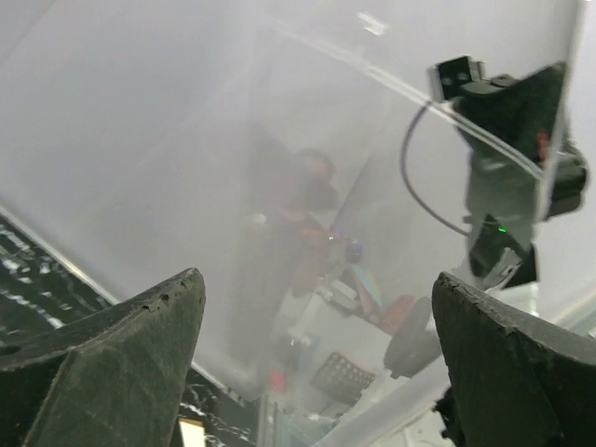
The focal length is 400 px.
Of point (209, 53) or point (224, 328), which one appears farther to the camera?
point (224, 328)

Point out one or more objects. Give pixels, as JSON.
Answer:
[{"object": "clear pane", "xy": [308, 140]}]

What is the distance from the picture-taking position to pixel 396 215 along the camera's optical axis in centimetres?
71.4

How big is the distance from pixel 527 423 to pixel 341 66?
637 mm

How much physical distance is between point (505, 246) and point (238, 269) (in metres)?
0.475

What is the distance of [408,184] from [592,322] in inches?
20.14

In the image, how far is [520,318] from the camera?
0.094 meters

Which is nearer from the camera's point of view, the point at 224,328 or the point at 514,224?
the point at 514,224

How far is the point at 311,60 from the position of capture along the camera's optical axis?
0.639 metres

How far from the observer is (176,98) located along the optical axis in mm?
652

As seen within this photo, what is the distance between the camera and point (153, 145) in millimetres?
676

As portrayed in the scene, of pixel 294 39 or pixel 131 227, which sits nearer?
pixel 294 39

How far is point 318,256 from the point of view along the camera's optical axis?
2.437 ft

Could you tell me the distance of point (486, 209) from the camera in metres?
0.430

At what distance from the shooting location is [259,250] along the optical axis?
744 mm

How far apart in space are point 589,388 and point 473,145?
0.362 metres

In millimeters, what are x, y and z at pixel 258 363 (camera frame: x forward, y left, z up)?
(830, 80, -288)

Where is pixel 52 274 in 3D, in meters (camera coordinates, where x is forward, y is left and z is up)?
(0.653, 0.385, -0.080)
